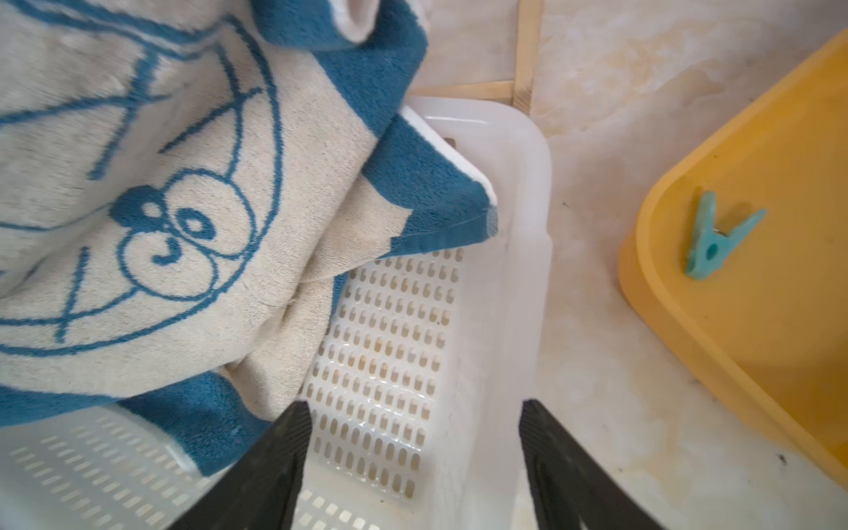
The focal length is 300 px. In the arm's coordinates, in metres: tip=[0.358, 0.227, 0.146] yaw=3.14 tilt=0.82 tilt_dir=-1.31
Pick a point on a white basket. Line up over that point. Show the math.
White basket: pixel (419, 381)
Spot straight below the gripper: (463, 388)
Error right in the picture ≈ -0.034 m
Error up in the picture ≈ 0.003 m
Picture right, in the arm's axes = (cos(yaw), sin(yaw)) = (cos(3.14), sin(3.14)) = (-1.000, 0.002)
Picture up, in the arm's axes = (-sin(yaw), cos(yaw)) = (-0.002, -1.000)
Move = error right * picture right + error up * picture up = -0.034 * (-1.000, 0.002) + 0.003 * (-0.002, -1.000) = (0.034, -0.003) m
Goal = tip + move = (0.358, 0.227) + (0.034, -0.003) = (0.392, 0.224) m
Length of the move = sqrt(0.034^2 + (-0.003)^2) = 0.034 m
Lined up before the move (within 0.02 m)? 0.034 >= 0.02, so no
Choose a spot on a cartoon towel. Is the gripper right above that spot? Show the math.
Cartoon towel: pixel (222, 160)
Spot straight below the gripper: (463, 388)
Error right in the picture ≈ -0.084 m
Error up in the picture ≈ 0.095 m
Picture right, in the arm's axes = (cos(yaw), sin(yaw)) = (cos(3.14), sin(3.14)) = (-1.000, 0.002)
Picture up, in the arm's axes = (-sin(yaw), cos(yaw)) = (-0.002, -1.000)
Move = error right * picture right + error up * picture up = -0.084 * (-1.000, 0.002) + 0.095 * (-0.002, -1.000) = (0.084, -0.095) m
Goal = tip + move = (0.358, 0.227) + (0.084, -0.095) = (0.442, 0.132) m
Length of the move = sqrt(0.084^2 + (-0.095)^2) = 0.127 m
Lined up (within 0.02 m)? 0.127 >= 0.02, so no
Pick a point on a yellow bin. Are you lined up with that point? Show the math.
Yellow bin: pixel (755, 324)
Spot straight below the gripper: (463, 388)
Error right in the picture ≈ 0.177 m
Error up in the picture ≈ 0.038 m
Picture right, in the arm's axes = (cos(yaw), sin(yaw)) = (cos(3.14), sin(3.14)) = (-1.000, 0.002)
Picture up, in the arm's axes = (-sin(yaw), cos(yaw)) = (-0.002, -1.000)
Move = error right * picture right + error up * picture up = 0.177 * (-1.000, 0.002) + 0.038 * (-0.002, -1.000) = (-0.177, -0.038) m
Goal = tip + move = (0.358, 0.227) + (-0.177, -0.038) = (0.181, 0.189) m
Length of the move = sqrt((-0.177)^2 + (-0.038)^2) = 0.181 m
Lined up (within 0.02 m)? 0.181 >= 0.02, so no
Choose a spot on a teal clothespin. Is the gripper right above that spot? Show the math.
Teal clothespin: pixel (713, 245)
Spot straight below the gripper: (463, 388)
Error right in the picture ≈ 0.163 m
Error up in the picture ≈ 0.083 m
Picture right, in the arm's axes = (cos(yaw), sin(yaw)) = (cos(3.14), sin(3.14)) = (-1.000, 0.002)
Picture up, in the arm's axes = (-sin(yaw), cos(yaw)) = (-0.002, -1.000)
Move = error right * picture right + error up * picture up = 0.163 * (-1.000, 0.002) + 0.083 * (-0.002, -1.000) = (-0.163, -0.083) m
Goal = tip + move = (0.358, 0.227) + (-0.163, -0.083) = (0.195, 0.144) m
Length of the move = sqrt((-0.163)^2 + (-0.083)^2) = 0.183 m
Lined up (within 0.02 m)? 0.183 >= 0.02, so no
